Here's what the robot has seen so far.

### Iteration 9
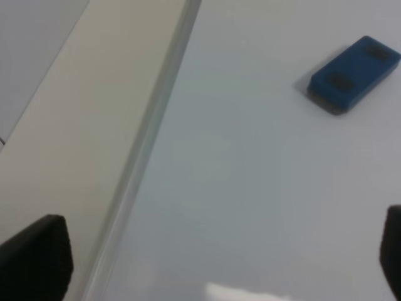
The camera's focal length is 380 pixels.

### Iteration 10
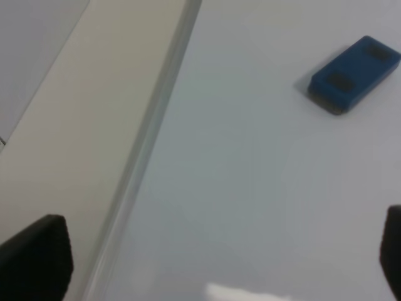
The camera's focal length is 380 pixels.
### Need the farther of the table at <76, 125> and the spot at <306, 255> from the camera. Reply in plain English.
The table at <76, 125> is the farther one.

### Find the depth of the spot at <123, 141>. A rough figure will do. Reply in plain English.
About 45 cm.

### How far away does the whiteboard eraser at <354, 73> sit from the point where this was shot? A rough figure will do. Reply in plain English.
44 cm, roughly.

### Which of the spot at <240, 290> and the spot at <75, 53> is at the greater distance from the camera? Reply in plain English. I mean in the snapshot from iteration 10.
The spot at <75, 53> sits farther back.

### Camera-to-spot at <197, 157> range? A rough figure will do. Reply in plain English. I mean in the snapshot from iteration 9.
Its depth is about 43 cm.

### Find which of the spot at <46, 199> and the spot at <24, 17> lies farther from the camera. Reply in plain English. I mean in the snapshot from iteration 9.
The more distant is the spot at <24, 17>.

